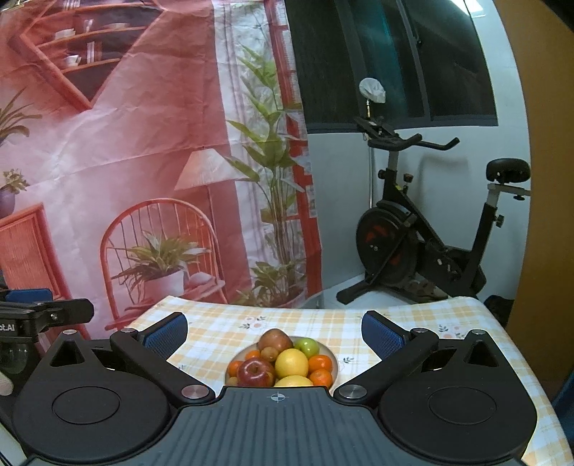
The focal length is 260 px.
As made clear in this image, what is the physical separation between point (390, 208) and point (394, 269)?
0.344 meters

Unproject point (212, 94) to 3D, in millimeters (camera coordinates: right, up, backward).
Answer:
(-216, 542, -800)

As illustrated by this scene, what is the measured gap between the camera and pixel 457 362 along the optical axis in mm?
60

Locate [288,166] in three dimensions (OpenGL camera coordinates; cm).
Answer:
(5.9, 34.5, -106.0)

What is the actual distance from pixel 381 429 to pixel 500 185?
1.147 meters

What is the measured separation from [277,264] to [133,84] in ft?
2.870

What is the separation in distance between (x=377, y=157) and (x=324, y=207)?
0.534 meters

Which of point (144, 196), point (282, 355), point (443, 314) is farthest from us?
point (144, 196)

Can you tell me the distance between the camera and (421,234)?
119.7 cm

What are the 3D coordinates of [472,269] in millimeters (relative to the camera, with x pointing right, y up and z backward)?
(872, -81, -946)

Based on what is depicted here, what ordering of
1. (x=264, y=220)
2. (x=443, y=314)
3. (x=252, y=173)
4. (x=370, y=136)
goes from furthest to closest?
(x=370, y=136) > (x=264, y=220) > (x=252, y=173) > (x=443, y=314)

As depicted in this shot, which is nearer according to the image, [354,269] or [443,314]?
[443,314]

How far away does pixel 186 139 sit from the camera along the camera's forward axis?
78.4 centimetres

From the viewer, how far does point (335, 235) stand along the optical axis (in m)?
1.669

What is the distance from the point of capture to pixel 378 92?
1.441 m

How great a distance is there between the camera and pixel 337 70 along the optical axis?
1.569 metres

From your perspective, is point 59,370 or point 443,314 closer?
point 59,370

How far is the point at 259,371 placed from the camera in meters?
0.382

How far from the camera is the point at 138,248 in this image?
2.482 feet

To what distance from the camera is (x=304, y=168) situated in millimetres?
1107

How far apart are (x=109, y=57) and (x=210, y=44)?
373 mm

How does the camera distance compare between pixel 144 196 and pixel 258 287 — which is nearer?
pixel 144 196

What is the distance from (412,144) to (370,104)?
0.895m
